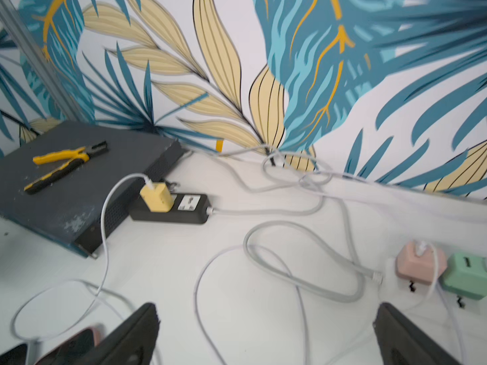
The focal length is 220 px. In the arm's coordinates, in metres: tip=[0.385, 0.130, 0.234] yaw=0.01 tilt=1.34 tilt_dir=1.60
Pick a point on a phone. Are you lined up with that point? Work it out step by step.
Phone: at (76, 346)
Where the gripper would land if lowered vertically: below the image
Error right in the image ≈ -0.264 m
Error up in the image ≈ 0.057 m
Image right, in the arm's axes = (cos(yaw), sin(yaw)) = (cos(0.01), sin(0.01)) = (1.000, 0.010)
Image up, in the arm's axes = (-sin(yaw), cos(yaw)) = (-0.010, 1.000)
Move = error right × image right + error up × image up = -0.264 × (1.000, 0.010) + 0.057 × (-0.010, 1.000) = (-0.265, 0.054) m
Target = tip + move = (0.385, 0.130) + (-0.265, 0.054) = (0.120, 0.184) m
Length of the move = √((-0.265)² + 0.054²) = 0.270 m
Lined up (within 0.02 m)? 0.270 ≥ 0.02, so no
